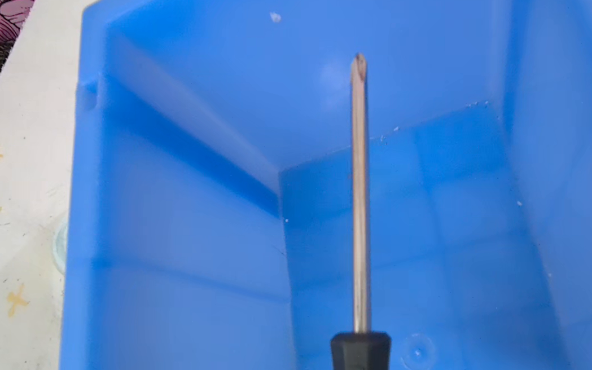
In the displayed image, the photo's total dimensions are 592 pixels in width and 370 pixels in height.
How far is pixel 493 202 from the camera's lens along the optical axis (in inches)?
6.73

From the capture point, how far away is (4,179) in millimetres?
370

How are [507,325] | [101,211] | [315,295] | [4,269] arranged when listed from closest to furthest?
[101,211] < [507,325] < [315,295] < [4,269]

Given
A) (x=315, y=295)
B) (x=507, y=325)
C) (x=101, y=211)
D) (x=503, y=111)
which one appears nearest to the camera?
(x=101, y=211)

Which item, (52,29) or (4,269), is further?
(52,29)

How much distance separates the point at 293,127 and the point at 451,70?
79 millimetres

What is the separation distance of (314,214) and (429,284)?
0.241 feet

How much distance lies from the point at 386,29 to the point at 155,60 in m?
0.086

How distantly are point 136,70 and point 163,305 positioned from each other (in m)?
0.079

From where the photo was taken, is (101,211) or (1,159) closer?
(101,211)

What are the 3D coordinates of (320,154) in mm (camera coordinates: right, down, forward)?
(15, -15, 219)

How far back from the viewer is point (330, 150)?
21.7 centimetres

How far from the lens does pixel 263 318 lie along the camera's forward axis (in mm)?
178

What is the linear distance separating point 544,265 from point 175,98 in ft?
0.555

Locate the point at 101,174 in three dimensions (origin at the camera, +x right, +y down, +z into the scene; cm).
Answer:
(-5.7, -0.2, 12.9)

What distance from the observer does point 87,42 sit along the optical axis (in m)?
0.152

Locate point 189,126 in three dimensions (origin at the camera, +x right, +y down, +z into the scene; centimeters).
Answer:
(-4.2, -2.1, 17.3)

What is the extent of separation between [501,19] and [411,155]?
0.075 metres

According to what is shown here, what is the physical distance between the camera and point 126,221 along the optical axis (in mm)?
131

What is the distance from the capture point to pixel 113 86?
145mm

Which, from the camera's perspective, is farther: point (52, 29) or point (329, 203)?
point (52, 29)

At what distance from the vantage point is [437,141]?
0.640ft

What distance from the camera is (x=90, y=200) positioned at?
126 mm
